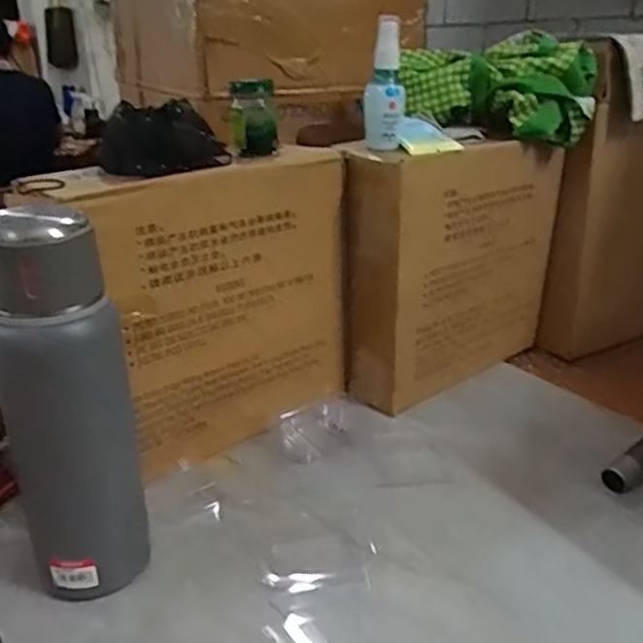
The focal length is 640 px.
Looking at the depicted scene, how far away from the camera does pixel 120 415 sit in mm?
479

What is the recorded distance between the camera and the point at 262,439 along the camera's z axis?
641mm

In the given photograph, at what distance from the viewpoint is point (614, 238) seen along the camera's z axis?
0.782m

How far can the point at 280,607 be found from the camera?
1.511 feet

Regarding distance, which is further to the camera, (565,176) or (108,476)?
(565,176)

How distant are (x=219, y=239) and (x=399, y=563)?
310mm

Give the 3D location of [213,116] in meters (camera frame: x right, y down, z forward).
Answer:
(-0.135, -0.256, 0.796)

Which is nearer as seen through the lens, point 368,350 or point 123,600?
point 123,600

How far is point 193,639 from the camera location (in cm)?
44.2

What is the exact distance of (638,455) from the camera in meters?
0.588

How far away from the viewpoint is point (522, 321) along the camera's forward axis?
31.86 inches

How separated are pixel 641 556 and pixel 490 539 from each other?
11.7 centimetres

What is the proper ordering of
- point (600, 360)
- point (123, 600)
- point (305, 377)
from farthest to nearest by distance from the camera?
1. point (600, 360)
2. point (305, 377)
3. point (123, 600)

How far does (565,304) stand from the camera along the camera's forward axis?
802 mm

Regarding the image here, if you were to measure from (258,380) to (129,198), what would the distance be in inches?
8.85

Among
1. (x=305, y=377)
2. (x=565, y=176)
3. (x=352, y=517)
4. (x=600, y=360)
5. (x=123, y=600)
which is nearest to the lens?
(x=123, y=600)

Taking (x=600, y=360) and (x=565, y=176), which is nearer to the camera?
(x=565, y=176)

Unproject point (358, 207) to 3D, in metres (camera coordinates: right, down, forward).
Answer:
(0.038, -0.115, 0.645)

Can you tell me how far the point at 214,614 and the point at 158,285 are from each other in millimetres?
261

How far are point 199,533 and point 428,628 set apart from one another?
0.201 meters

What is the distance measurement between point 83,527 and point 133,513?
40 mm

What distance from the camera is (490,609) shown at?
17.94 inches

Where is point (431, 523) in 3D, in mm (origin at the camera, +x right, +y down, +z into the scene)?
(93, 171, 543)
